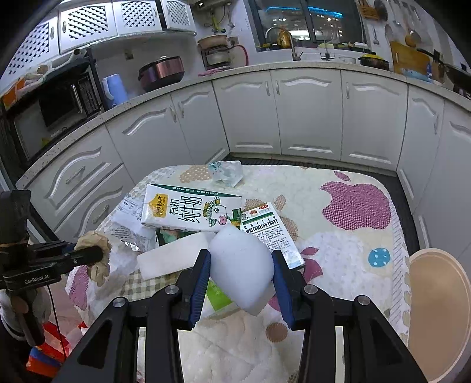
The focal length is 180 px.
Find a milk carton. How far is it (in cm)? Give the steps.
Location: (191, 211)
Opposite edges: (142, 203), (240, 215)
Apparent size = √((240 − 142)² + (215 − 203)²) = 99 px
Actual size ≈ 11.9 cm
Distance from the camera = focal length × actual size / apparent size = 180 × 11.9 / 99 = 21.6 cm
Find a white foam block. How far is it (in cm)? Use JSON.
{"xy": [240, 265], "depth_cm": 11.1}
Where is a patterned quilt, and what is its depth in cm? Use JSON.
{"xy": [353, 242], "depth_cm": 19.7}
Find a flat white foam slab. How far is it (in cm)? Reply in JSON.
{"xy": [174, 255], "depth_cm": 17.5}
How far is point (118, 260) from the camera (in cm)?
25.9
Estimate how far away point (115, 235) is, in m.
0.259
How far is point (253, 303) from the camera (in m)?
0.103
